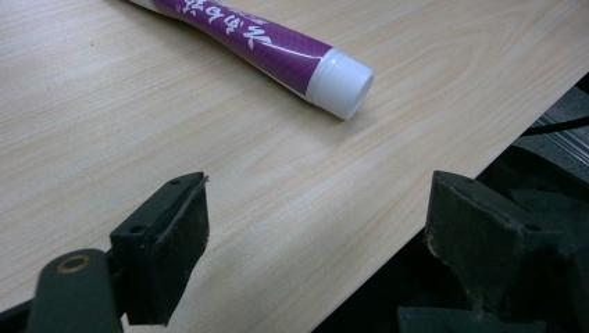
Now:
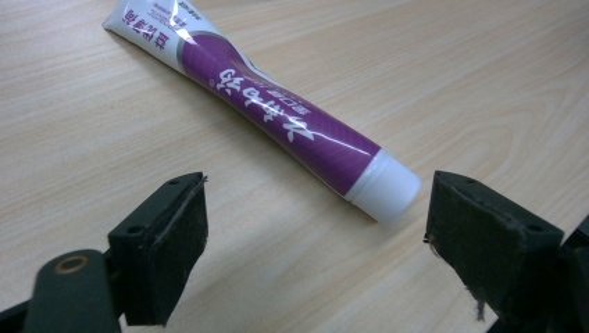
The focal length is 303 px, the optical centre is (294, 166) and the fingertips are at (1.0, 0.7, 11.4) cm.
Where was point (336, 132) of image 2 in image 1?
[292, 37]
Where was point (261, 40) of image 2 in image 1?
out of view
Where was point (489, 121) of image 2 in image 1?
[450, 40]
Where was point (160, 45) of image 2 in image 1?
out of view
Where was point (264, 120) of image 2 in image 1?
[227, 32]
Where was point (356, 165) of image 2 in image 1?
[310, 60]
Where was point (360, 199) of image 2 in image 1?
[318, 93]
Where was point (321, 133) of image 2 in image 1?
[278, 38]
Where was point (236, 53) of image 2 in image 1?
out of view
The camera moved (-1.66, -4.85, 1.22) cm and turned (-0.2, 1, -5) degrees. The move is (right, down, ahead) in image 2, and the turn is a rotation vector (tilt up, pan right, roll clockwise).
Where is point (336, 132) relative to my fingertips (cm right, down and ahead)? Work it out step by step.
Same point in image 1: (292, 37)
Lens distortion: small
With the camera's turn undone = (292, 37) rotated by (0.2, -1, 5) degrees = (298, 36)
Parallax in y = 36 - 132 = -96 px
Pixels from centre = 36 - 166 = -130 px
Depth = (focal length * move down - pixels from centre * move ahead) / parallax = (303 * (-4.85) - (-130) * 1.22) / (-96) = (-1469.55 - (-158.6)) / (-96) = -1310.95 / (-96) = 13.7 cm
Right of the camera = (x - centre x) * depth / focal length = (336 - 294) * 13.7 / 303 = 1.9 cm
Down from the camera = (y - centre y) * depth / focal length = (132 - 166) * 13.7 / 303 = -1.5 cm
Offset = (right, down, depth) - fingertips = (1.9, -1.5, 13.7) - (1.0, 0.7, 11.4) = (0.9, -2.2, 2.3) cm
Would the fingertips close on that exact spot? no
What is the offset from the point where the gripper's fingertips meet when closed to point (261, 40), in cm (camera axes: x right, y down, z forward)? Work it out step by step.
Same point in image 1: out of view, so can't triangulate
Depth ≈ 19.4 cm
Right of the camera = (x - centre x) * depth / focal length = (261 - 294) * 19.4 / 303 = -2.1 cm
Down from the camera = (y - centre y) * depth / focal length = (40 - 166) * 19.4 / 303 = -8.1 cm
Offset = (right, down, depth) - fingertips = (-2.1, -8.1, 19.4) - (1.0, 0.7, 11.4) = (-3.1, -8.8, 8.0) cm
Would the fingertips close on that exact spot? no
